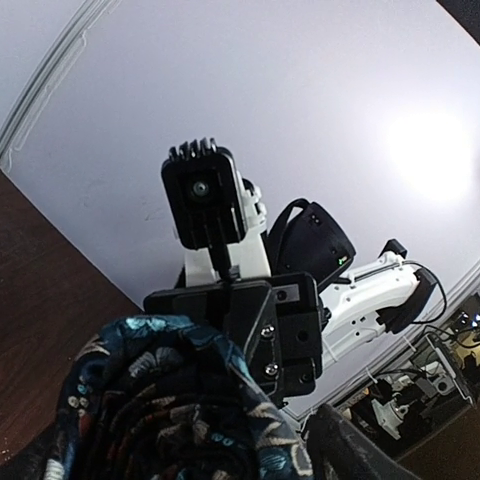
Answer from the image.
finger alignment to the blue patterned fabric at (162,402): Left: 11 millimetres, up: 13 millimetres
